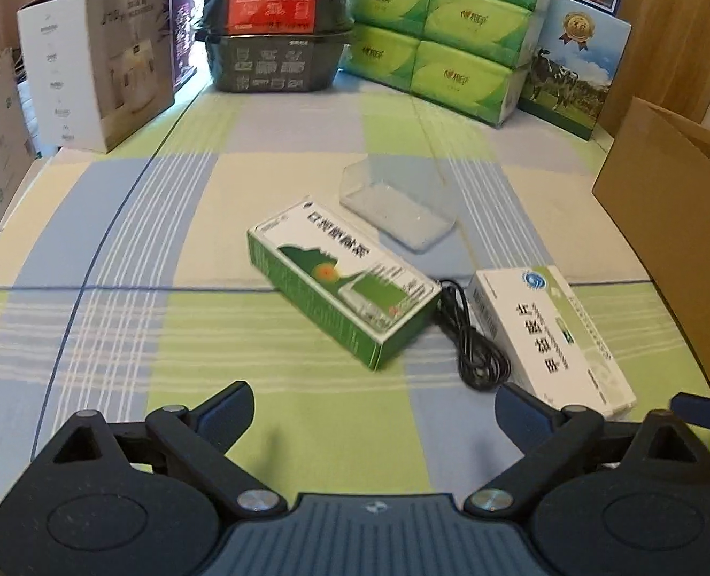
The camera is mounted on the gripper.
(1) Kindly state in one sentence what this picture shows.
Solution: The picture shows a robot gripper's view of a cloth-covered table with assorted boxes, packages and a black cable on it.
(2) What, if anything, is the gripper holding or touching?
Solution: The gripper does not appear to be holding or touching any object.
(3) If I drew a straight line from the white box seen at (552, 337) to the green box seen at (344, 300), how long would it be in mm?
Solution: 126 mm.
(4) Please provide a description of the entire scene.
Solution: A table covered with a plaid cloth in pastel colours holds two printed cartons, a coiled black cable and a clear plastic container near the centre. Towards the back are a black container with a red label, a stack of green packages and further boxes, while an open brown cardboard box stands at the right. Dark gripper parts are visible along the bottom edge.
